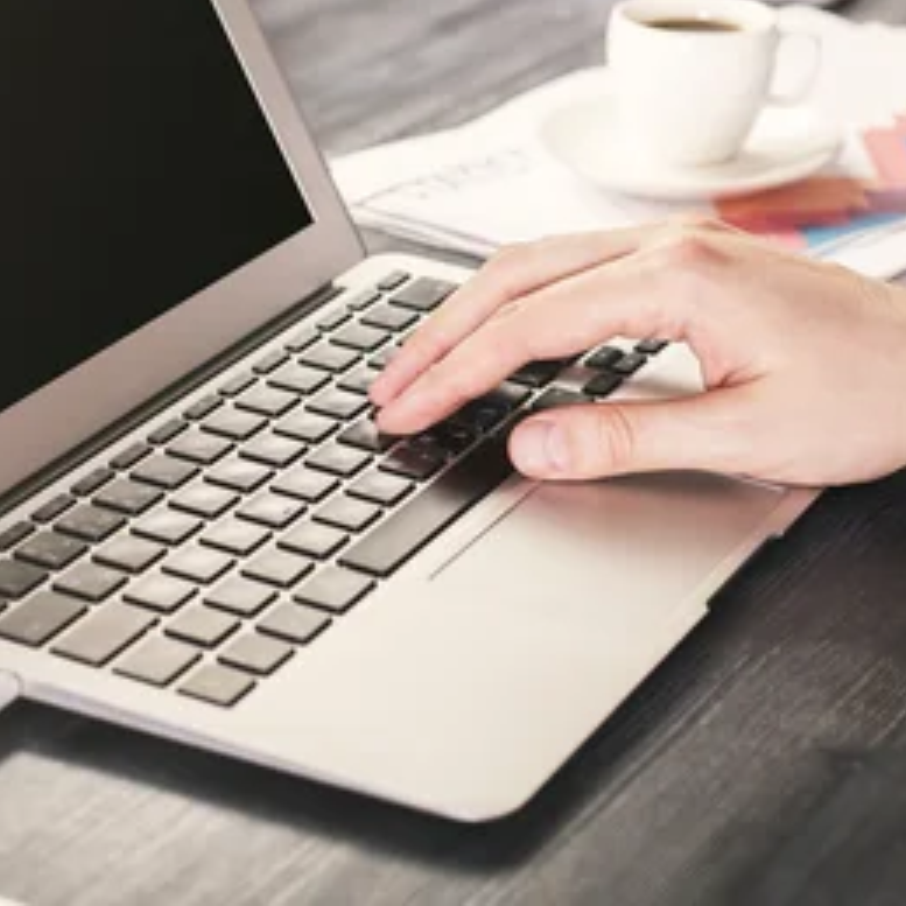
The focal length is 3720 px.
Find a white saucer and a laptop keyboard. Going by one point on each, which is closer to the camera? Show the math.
White saucer: at (669, 183), depth ≈ 131.6 cm
Laptop keyboard: at (253, 505), depth ≈ 109.7 cm
Depths: 109.7 < 131.6
Answer: laptop keyboard
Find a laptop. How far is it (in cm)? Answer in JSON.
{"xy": [99, 313], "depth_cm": 114.3}
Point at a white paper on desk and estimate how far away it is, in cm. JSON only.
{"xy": [872, 187], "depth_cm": 133.9}
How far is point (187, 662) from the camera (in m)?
1.03
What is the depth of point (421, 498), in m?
1.11
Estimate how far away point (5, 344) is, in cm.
111.3
